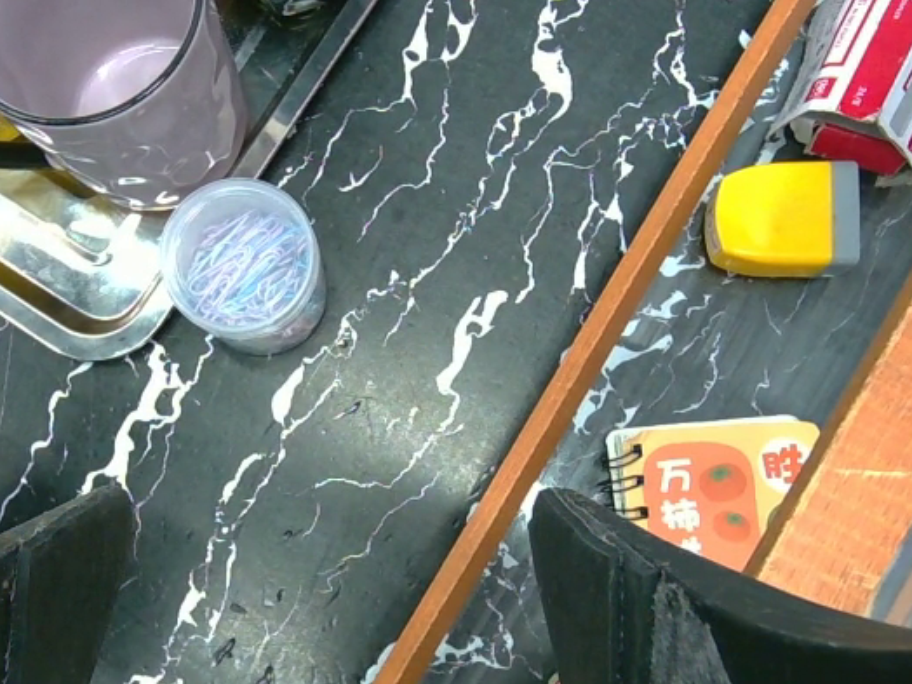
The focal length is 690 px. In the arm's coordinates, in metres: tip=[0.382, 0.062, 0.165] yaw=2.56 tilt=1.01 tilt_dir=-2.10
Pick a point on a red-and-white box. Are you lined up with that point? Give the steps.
Red-and-white box: pixel (855, 101)
Going straight down, the gripper lands at: (366, 503)
Offset right in the image ≈ 0.190 m
Offset up in the image ≈ 0.151 m
Image right, in the arm's axes = (cos(yaw), sin(yaw)) = (cos(2.56), sin(2.56)) = (-0.836, 0.549)
Image up, in the arm's axes = (-sin(yaw), cos(yaw)) = (-0.549, -0.836)
Move = offset right × image right + offset up × image up = 0.190 × (-0.836, 0.549) + 0.151 × (-0.549, -0.836) = (-0.242, -0.022) m
Target = tip + move = (0.382, 0.062) + (-0.242, -0.022) = (0.140, 0.040) m
Length of the move = √((-0.242)² + (-0.022)²) = 0.243 m
Lined up (within 0.02 m)? 0.243 ≥ 0.02, so no
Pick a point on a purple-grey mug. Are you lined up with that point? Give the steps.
Purple-grey mug: pixel (77, 77)
Going straight down, the gripper lands at: (366, 503)
Offset right in the image ≈ -0.126 m
Offset up in the image ≈ 0.184 m
Image right, in the arm's axes = (cos(yaw), sin(yaw)) = (cos(2.56), sin(2.56)) = (-0.836, 0.549)
Image up, in the arm's axes = (-sin(yaw), cos(yaw)) = (-0.549, -0.836)
Move = offset right × image right + offset up × image up = -0.126 × (-0.836, 0.549) + 0.184 × (-0.549, -0.836) = (0.004, -0.223) m
Target = tip + move = (0.382, 0.062) + (0.004, -0.223) = (0.386, -0.161) m
Length of the move = √(0.004² + (-0.223)²) = 0.223 m
Lined up (within 0.02 m)? 0.223 ≥ 0.02, so no
